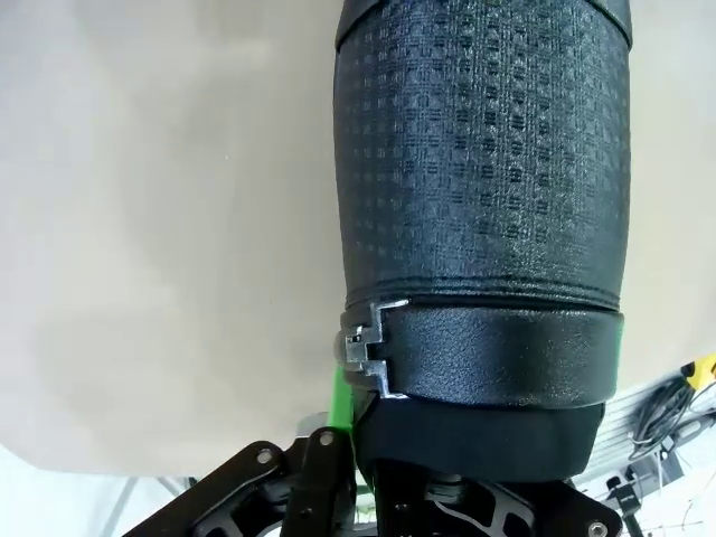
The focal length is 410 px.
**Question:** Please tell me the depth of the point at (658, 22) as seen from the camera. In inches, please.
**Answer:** 5 inches

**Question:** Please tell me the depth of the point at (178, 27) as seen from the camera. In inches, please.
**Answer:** 4 inches

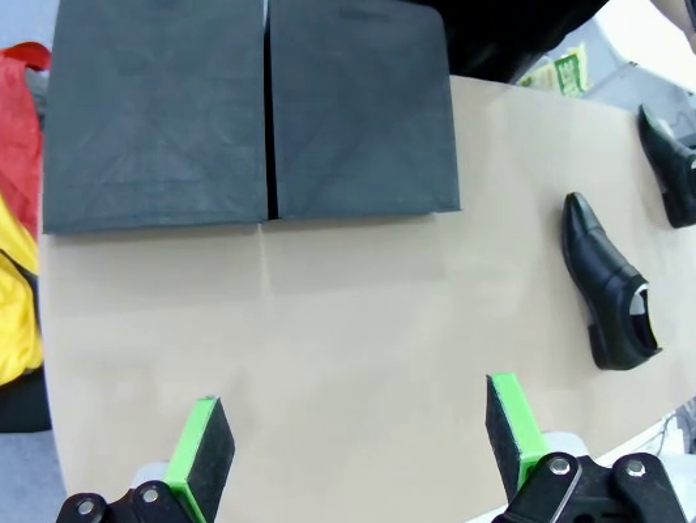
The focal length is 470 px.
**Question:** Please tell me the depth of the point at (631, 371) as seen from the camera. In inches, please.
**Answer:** 26 inches

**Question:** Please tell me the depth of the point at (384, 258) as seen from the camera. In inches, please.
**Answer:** 22 inches

